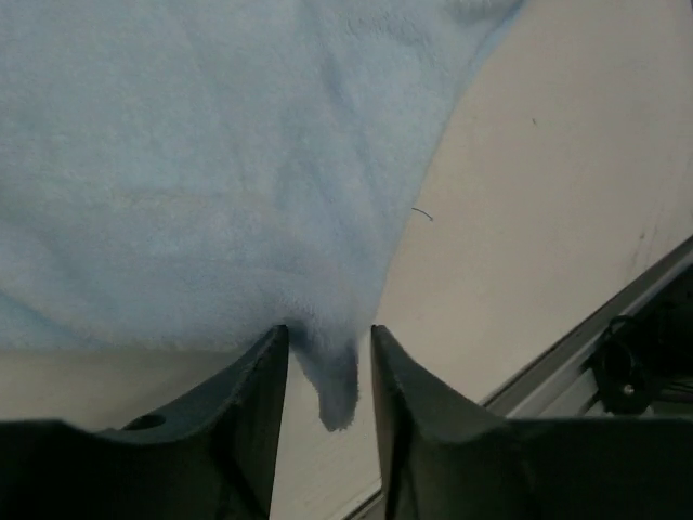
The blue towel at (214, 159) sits 0.10 metres from the gripper's fingertips.
